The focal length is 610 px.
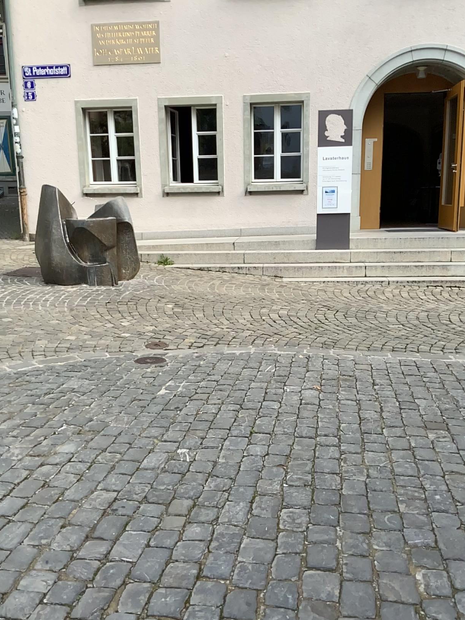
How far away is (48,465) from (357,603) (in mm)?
1667

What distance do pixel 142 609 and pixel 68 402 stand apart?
2110 millimetres

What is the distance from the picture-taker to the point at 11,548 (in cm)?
230

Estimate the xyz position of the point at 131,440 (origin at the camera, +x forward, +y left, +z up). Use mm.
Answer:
(3298, 552, -713)

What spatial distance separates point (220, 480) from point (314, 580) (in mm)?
822

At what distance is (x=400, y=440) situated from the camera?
3337 mm

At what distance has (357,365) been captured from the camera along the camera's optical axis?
4.73 metres

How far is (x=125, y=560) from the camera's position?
87.1 inches

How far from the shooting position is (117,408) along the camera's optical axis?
3.79 meters

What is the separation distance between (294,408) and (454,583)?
178 centimetres

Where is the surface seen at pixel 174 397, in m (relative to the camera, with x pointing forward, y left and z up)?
(4.03, 0.39, -0.58)

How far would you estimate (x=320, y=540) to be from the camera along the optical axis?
2.35 m

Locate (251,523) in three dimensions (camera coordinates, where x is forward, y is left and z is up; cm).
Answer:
(247, -8, -88)

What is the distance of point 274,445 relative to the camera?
323cm

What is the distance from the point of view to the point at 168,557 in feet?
7.30

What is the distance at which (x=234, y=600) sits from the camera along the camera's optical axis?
6.56 ft
